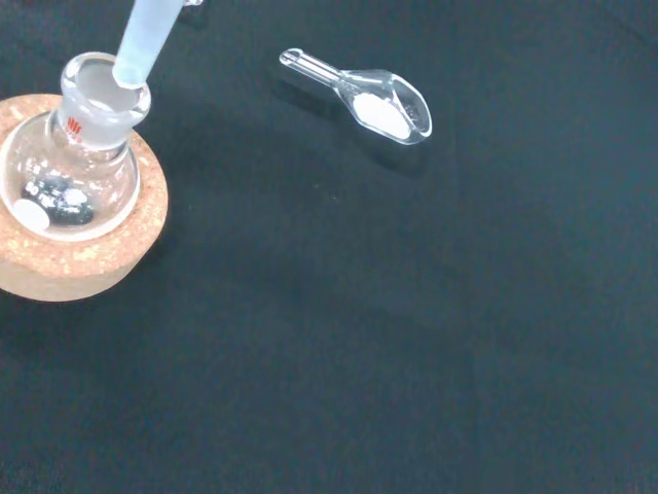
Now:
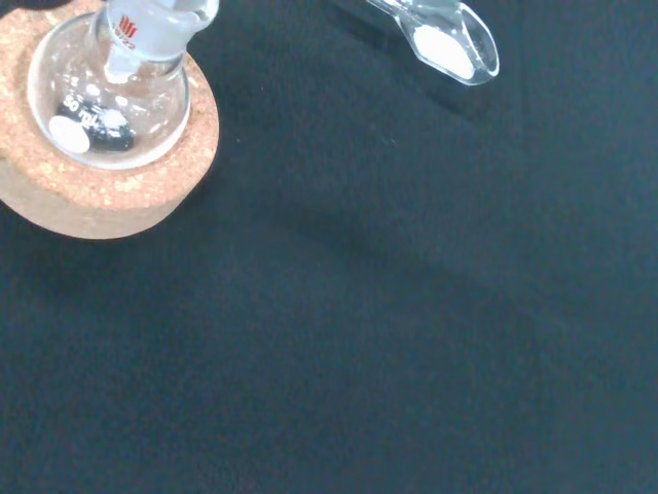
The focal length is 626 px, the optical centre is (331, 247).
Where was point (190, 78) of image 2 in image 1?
[141, 158]
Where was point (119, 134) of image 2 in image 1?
[78, 210]
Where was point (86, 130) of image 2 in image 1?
[47, 210]
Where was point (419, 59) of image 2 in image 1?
[359, 123]
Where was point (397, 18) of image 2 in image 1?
[336, 89]
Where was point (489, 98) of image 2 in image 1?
[426, 154]
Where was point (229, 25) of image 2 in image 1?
[181, 104]
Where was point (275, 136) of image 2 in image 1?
[224, 200]
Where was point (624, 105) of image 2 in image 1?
[557, 153]
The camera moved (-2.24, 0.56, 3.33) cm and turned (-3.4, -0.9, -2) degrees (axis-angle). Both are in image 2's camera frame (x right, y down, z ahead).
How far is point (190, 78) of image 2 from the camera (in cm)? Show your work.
Match in image 1: (141, 158)
Lens distortion: small
With the camera's turn undone = (141, 158) rotated by (3.4, 0.9, 2) degrees = (154, 114)
Parallax in x = 154 − 190 = -36 px
Pixels from centre = 154 − 331 = -177 px
Depth = (focal length × move right − pixels from centre × move ahead) ÷ parallax = (626 × (-2.24) − (-177) × 3.33) ÷ (-36) = (-1402.24 − (-589.41)) ÷ (-36) = -812.83 ÷ (-36) = 22.6 cm
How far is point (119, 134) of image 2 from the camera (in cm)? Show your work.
Match in image 1: (78, 210)
Lens distortion: small
With the camera's turn undone = (78, 210) rotated by (3.4, 0.9, 2) degrees = (90, 164)
Parallax in y = 164 − 134 = 30 px
Pixels from centre = 164 − 247 = -83 px
Depth = (focal length × move down − pixels from centre × move ahead) ÷ parallax = (626 × 0.56 − (-83) × 3.33) ÷ 30 = (350.56 − (-276.39)) ÷ 30 = 626.95 ÷ 30 = 20.9 cm
